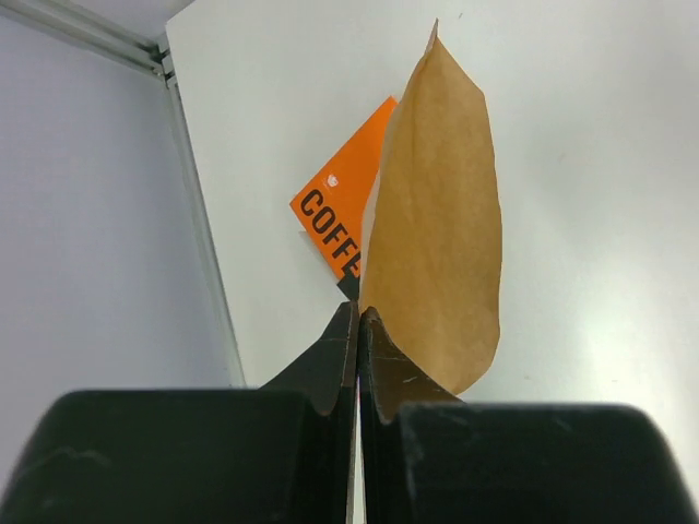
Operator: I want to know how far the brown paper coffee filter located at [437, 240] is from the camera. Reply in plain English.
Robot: Along the camera's viewing axis, the brown paper coffee filter located at [437, 240] is 6.3 inches out.
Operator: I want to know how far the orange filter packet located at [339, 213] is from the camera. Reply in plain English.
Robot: Along the camera's viewing axis, the orange filter packet located at [339, 213] is 14.0 inches out.
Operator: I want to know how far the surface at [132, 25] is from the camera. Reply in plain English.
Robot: Along the camera's viewing axis, the surface at [132, 25] is 20.4 inches out.
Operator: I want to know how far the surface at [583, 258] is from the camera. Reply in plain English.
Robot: Along the camera's viewing axis, the surface at [583, 258] is 12.8 inches out.
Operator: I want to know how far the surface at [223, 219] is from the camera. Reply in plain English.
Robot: Along the camera's viewing axis, the surface at [223, 219] is 19.2 inches out.
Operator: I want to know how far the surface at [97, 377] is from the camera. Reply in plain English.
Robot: Along the camera's viewing axis, the surface at [97, 377] is 16.3 inches out.
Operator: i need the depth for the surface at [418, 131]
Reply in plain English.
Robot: Seen from the camera, the surface at [418, 131] lies at a depth of 6.1 inches.
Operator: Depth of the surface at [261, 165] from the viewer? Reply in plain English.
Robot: The surface at [261, 165] appears at a camera distance of 18.1 inches.
